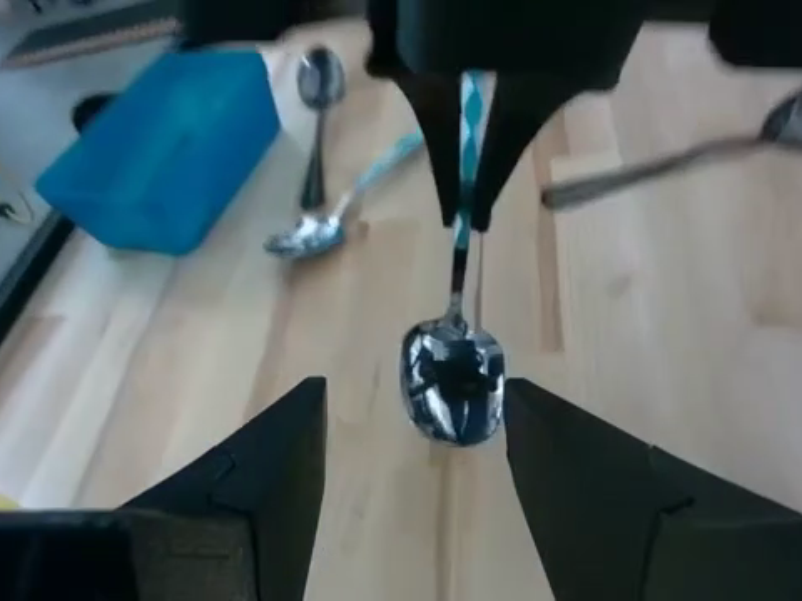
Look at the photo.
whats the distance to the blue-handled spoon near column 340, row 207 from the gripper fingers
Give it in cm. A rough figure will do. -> 30 cm.
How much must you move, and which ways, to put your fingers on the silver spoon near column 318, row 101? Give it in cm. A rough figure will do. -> 6 cm left / 6 cm up / 42 cm forward.
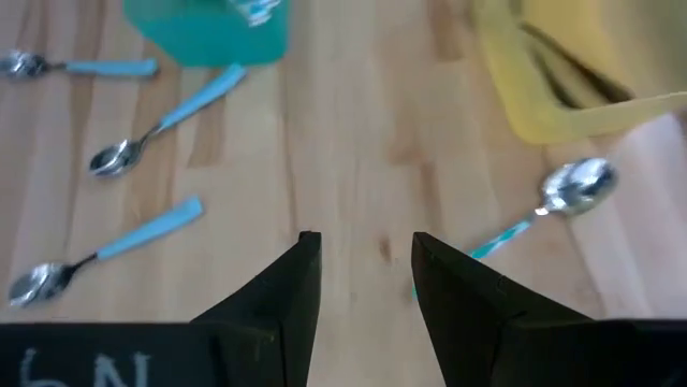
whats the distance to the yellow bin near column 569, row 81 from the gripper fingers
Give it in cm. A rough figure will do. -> 29 cm.
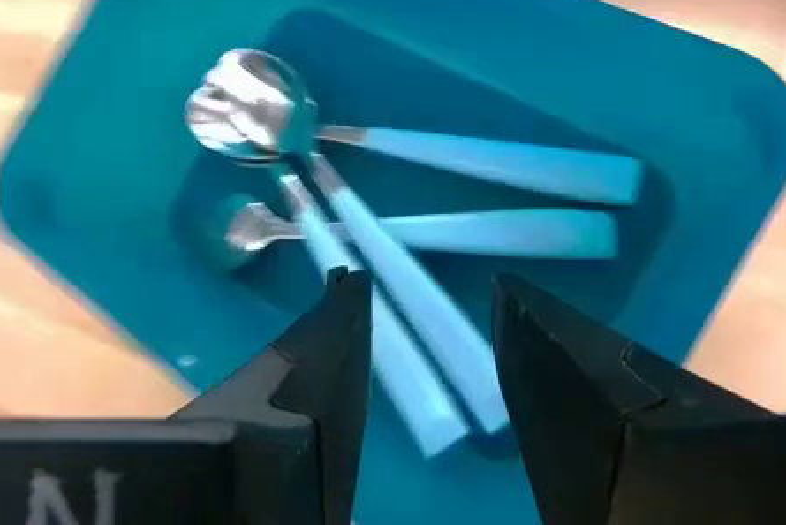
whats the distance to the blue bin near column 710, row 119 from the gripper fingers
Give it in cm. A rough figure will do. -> 8 cm.
